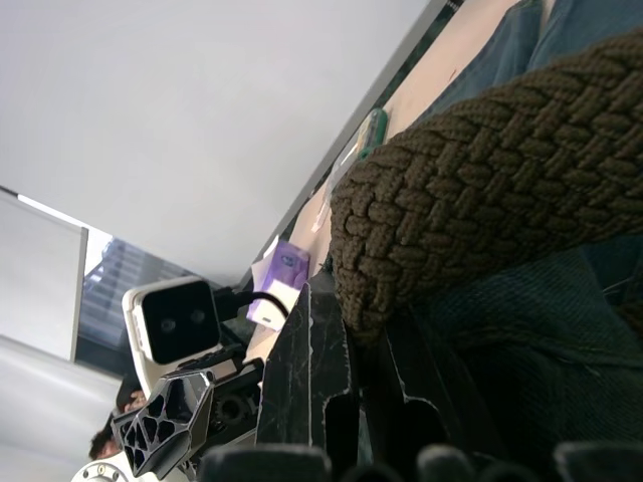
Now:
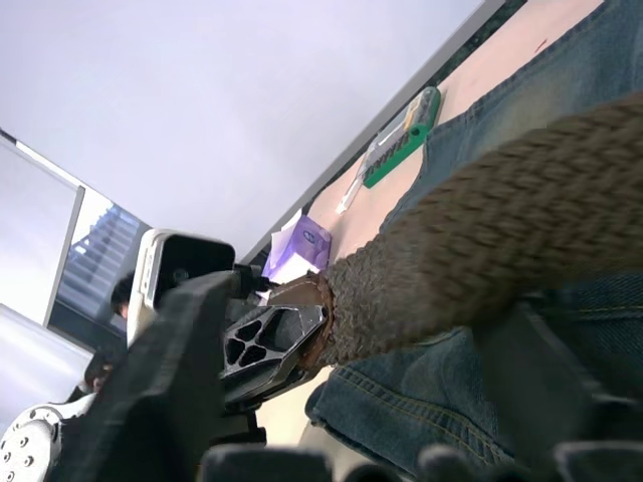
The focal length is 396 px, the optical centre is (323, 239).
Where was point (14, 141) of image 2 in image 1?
[15, 194]
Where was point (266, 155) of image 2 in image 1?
[248, 176]
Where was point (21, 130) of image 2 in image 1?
[20, 184]
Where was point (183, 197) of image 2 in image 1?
[179, 224]
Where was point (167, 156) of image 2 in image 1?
[157, 189]
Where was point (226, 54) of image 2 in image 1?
[195, 92]
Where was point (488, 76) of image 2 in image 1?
[419, 100]
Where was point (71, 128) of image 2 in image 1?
[65, 175]
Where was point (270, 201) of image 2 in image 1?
[260, 217]
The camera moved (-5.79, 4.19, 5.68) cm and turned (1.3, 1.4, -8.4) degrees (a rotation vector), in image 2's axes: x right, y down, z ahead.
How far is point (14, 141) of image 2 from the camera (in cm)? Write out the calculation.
Same point in image 1: (15, 194)
Lens distortion: small
With the camera's turn undone = (15, 194) rotated by (-1.3, -1.4, 8.4) degrees = (10, 156)
Shift in y = 156 − 141 = 15 px
Pixels from centre = 156 − 239 = -83 px
Depth = (focal length × move down − pixels from centre × move ahead) ÷ shift = (396 × 4.19 − (-83) × 5.68) ÷ 15 = (1659.24 − (-471.44)) ÷ 15 = 2130.68 ÷ 15 = 142.0 cm
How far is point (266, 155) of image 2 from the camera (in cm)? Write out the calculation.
Same point in image 1: (248, 176)
Lens distortion: small
With the camera's turn undone = (248, 176) rotated by (-1.3, -1.4, 8.4) degrees = (248, 174)
Shift in y = 174 − 155 = 19 px
Pixels from centre = 174 − 239 = -65 px
Depth = (focal length × move down − pixels from centre × move ahead) ÷ shift = (396 × 4.19 − (-65) × 5.68) ÷ 19 = (1659.24 − (-369.2)) ÷ 19 = 2028.44 ÷ 19 = 106.8 cm
